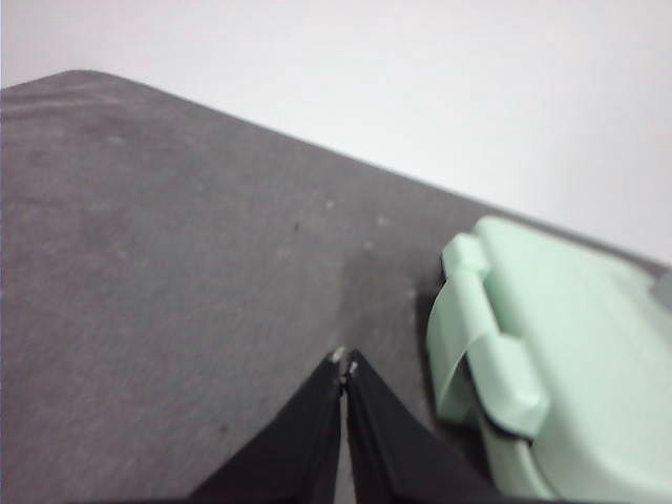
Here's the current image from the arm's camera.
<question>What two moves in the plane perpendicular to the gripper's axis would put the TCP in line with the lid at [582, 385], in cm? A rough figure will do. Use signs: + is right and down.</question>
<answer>12, 7</answer>
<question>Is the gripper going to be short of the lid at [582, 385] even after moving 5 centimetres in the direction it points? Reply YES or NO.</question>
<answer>YES</answer>
